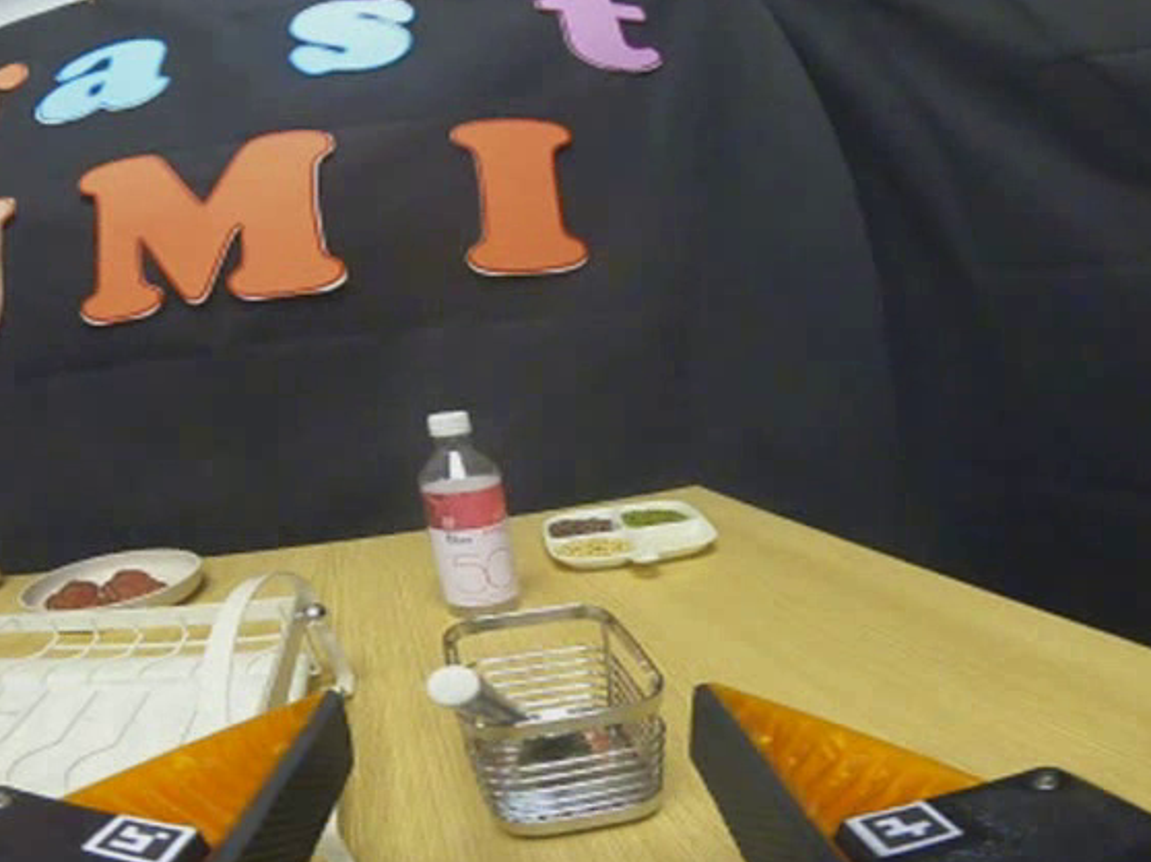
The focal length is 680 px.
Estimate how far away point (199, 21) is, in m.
0.659
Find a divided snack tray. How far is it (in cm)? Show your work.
Position in the image: (628, 533)
Edge pixels: (545, 547), (711, 523)
Size in the image = sqrt((711 - 545)^2 + (547 - 523)^2) = 168 px
True size: about 15.5 cm
Distance = focal length * true size / size in the image = 680 * 15.5 / 168 = 62.7 cm
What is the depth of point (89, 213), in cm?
68.6
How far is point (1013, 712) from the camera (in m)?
0.240
